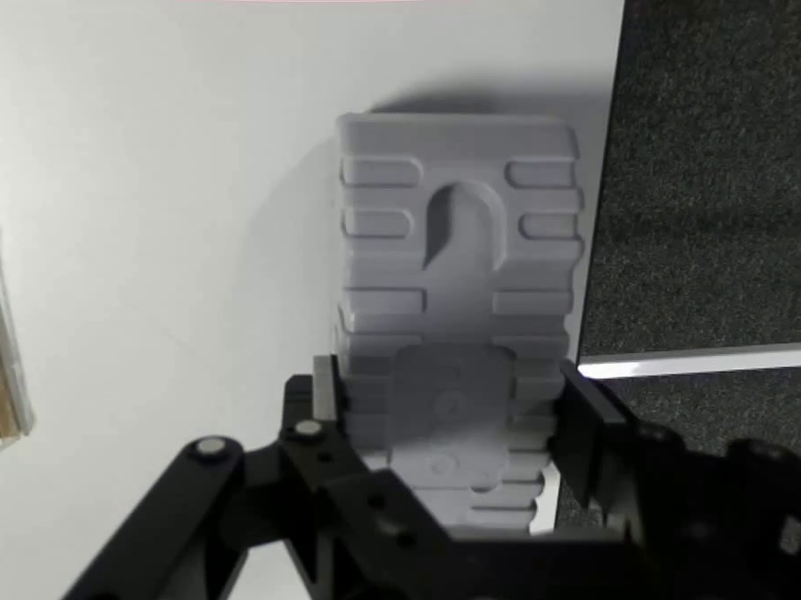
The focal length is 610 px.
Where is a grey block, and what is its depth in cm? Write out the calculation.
Position in the image: (460, 197)
Edges: (337, 324), (564, 325)
Size in pixels = sqrt((564 - 337)^2 + (325 - 324)^2) = 227 px
Actual size: about 5.4 cm
Distance from the camera = focal length * actual size / size in pixels = 610 * 5.4 / 227 = 14.5 cm
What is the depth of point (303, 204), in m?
0.186
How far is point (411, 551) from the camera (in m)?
0.083
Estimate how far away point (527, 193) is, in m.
0.139
